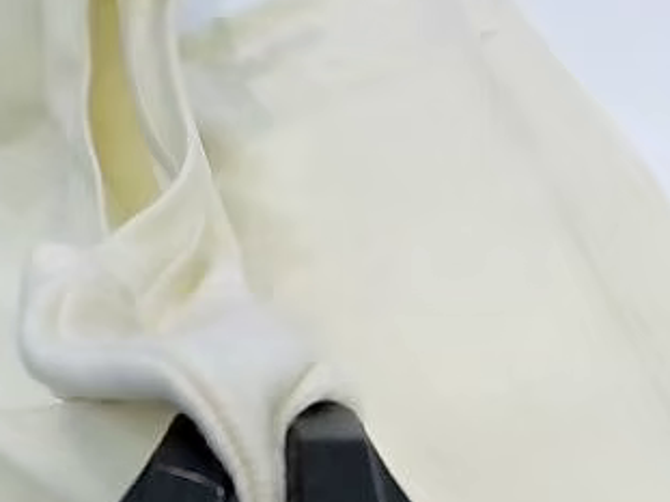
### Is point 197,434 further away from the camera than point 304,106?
No.

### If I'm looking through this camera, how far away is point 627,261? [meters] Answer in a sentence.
Along the camera's viewing axis, point 627,261 is 0.188 m out.

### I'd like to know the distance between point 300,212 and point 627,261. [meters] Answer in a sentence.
Point 300,212 and point 627,261 are 0.102 m apart.

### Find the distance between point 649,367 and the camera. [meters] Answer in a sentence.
As far as I can tell, point 649,367 is 0.168 m from the camera.

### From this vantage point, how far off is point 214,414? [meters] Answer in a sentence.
Relative to the camera, point 214,414 sits at a depth of 0.071 m.

